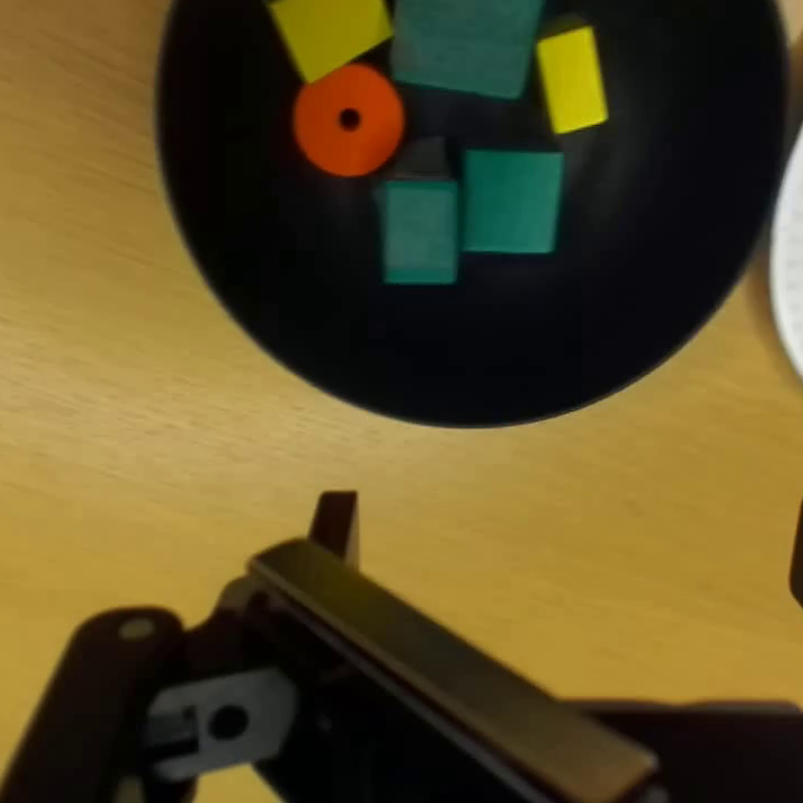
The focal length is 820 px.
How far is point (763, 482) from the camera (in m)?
0.367
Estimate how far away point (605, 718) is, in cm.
9.2
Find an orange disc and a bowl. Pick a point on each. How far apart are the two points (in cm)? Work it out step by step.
Orange disc: at (378, 141), depth ≈ 27.0 cm
Bowl: at (489, 357), depth ≈ 29.2 cm
Gap across the image ≈ 8.0 cm
Depth gap = 29.2 - 27.0 = 2.2 cm
Total distance = sqrt(gap across the image^2 + depth gap^2) = sqrt(8.0^2 + 2.2^2) = 8.3 cm
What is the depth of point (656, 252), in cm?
27.9
